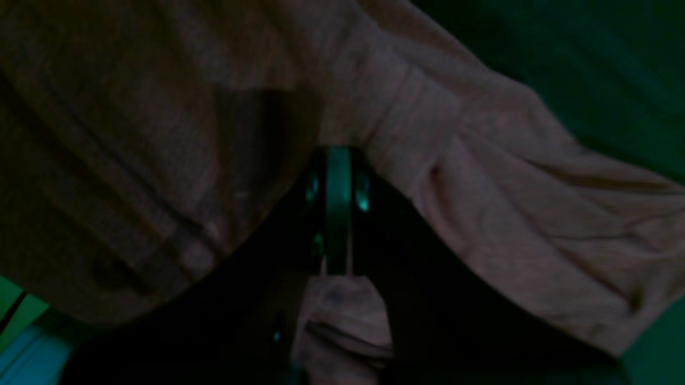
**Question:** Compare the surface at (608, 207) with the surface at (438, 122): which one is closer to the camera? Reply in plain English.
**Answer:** For the surface at (608, 207) versus the surface at (438, 122), closer to the camera is the surface at (438, 122).

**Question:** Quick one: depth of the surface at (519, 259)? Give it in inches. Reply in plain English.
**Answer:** By my estimate, the surface at (519, 259) is 6.2 in from the camera.

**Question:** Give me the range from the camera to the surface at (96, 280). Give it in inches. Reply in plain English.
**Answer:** The camera is separated from the surface at (96, 280) by 6.2 in.

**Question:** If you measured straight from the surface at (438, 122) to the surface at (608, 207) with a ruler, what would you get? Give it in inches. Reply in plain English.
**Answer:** The surface at (608, 207) lies at a distance from the surface at (438, 122) of about 4.1 in.

